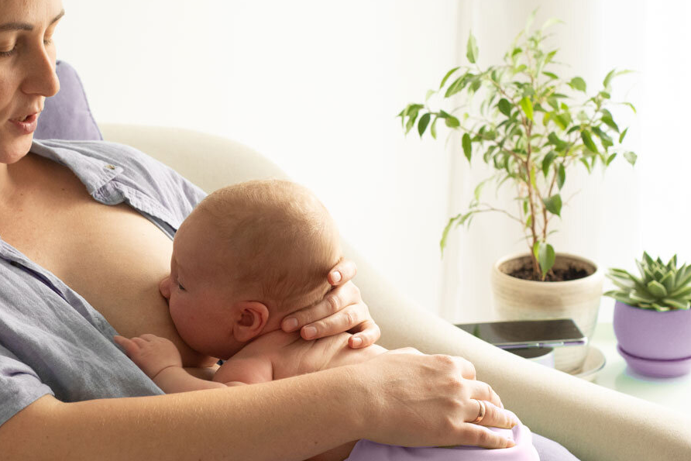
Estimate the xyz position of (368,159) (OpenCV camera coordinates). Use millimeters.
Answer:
(59, -185, 2860)

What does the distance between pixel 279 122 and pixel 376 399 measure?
146 cm

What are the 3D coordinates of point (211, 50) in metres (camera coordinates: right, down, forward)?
(-0.30, -0.40, 2.39)

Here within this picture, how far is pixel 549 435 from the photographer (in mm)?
1621

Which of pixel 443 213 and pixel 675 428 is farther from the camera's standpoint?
pixel 443 213

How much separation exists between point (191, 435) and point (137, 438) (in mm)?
59

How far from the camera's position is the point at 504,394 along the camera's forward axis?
167cm

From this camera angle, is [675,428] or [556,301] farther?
[556,301]

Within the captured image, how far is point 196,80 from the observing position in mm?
2370

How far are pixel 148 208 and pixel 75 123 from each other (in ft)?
0.85

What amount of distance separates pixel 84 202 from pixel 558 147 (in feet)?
3.30

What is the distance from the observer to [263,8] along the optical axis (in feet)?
8.14

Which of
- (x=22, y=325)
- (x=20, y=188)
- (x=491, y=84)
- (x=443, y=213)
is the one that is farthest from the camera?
(x=443, y=213)

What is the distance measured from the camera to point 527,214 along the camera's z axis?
2.46 meters

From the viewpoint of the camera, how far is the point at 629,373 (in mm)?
2098

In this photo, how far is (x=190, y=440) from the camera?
3.78 ft

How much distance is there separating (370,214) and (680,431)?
148cm

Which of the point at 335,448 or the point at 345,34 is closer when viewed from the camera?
the point at 335,448

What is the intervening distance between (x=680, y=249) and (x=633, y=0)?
63cm

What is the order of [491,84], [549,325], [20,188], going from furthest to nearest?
[491,84] → [549,325] → [20,188]

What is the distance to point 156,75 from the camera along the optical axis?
7.46 feet

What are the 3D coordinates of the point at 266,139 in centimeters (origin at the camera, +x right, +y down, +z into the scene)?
(-19, -22, 259)

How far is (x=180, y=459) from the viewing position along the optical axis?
1148 mm
